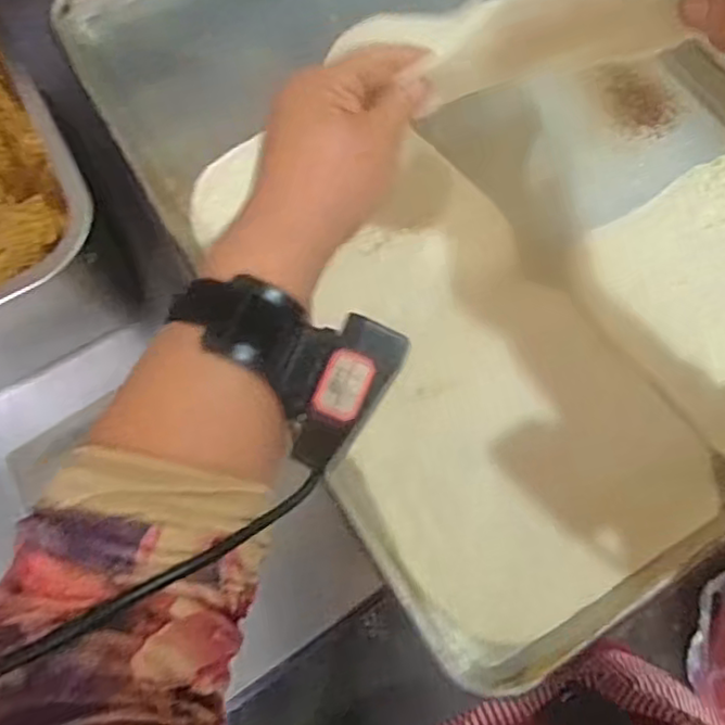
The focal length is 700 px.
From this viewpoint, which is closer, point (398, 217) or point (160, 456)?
point (160, 456)

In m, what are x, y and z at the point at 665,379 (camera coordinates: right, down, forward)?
(0.197, 0.010, 0.441)

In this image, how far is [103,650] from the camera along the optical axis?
0.831 ft

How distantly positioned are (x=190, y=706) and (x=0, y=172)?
1.597 feet

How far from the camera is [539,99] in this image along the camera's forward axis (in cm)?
51.2

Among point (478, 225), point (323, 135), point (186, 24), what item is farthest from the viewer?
point (186, 24)

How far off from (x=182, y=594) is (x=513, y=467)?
230 millimetres

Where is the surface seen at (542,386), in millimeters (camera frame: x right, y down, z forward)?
(118, 15, 448)

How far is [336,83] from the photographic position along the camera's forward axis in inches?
12.27

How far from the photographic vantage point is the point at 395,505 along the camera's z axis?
438 millimetres

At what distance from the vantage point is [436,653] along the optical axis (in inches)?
15.33

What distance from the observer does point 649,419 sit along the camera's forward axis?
43.7 centimetres

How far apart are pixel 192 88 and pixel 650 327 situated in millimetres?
396

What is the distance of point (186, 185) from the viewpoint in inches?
20.71

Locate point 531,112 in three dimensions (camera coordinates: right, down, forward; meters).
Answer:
(0.129, -0.191, 0.510)

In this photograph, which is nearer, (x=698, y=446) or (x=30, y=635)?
(x=30, y=635)

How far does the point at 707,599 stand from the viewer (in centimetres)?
106.8

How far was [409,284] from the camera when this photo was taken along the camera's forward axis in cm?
47.7

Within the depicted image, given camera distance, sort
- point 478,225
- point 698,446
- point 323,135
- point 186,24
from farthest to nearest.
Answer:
point 186,24 → point 478,225 → point 698,446 → point 323,135

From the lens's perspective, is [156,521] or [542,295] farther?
[542,295]

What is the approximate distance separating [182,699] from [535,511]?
230mm

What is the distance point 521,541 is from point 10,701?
10.83 inches

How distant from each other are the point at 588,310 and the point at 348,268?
0.166 metres
